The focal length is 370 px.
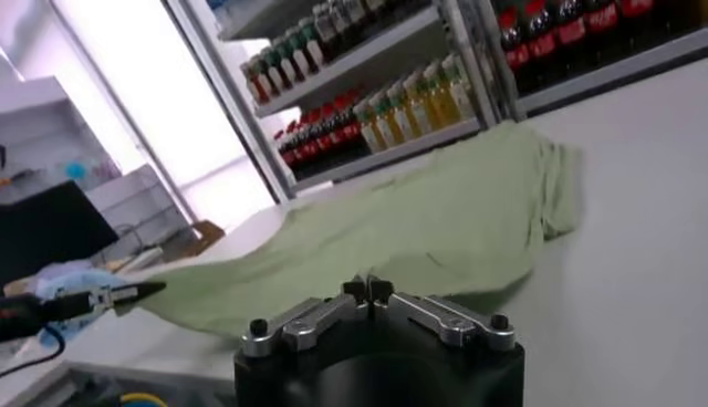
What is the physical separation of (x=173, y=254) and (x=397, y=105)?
9.008ft

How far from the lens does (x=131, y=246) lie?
315.3cm

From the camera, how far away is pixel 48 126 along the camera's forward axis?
10.182 ft

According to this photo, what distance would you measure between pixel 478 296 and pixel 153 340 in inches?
20.71

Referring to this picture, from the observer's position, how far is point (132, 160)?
3.254 m

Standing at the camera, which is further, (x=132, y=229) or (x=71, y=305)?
(x=132, y=229)

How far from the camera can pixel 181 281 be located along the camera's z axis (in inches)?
19.88

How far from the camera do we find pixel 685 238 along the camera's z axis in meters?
0.278

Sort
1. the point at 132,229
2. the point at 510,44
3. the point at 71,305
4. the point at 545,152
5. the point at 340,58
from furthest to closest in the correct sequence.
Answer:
the point at 132,229 > the point at 340,58 > the point at 510,44 > the point at 545,152 > the point at 71,305

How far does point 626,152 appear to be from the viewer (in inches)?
16.55

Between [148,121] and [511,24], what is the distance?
2.853m

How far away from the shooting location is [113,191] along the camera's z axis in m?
3.142

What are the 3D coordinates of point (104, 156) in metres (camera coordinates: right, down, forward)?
(-2.293, -0.466, 3.294)

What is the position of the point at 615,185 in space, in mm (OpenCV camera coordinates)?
(267, -24, 377)

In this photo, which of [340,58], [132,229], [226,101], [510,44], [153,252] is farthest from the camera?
[132,229]

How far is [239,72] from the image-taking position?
7.571 feet

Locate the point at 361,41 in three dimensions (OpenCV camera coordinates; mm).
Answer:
(12, -576, 1267)

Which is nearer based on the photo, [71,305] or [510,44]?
[71,305]

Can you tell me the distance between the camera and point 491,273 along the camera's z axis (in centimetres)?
33.4

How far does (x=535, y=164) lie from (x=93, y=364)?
771 mm

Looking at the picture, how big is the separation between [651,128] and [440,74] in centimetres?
82.5

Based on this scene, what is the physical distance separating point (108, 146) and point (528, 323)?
12.815 feet

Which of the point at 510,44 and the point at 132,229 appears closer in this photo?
the point at 510,44
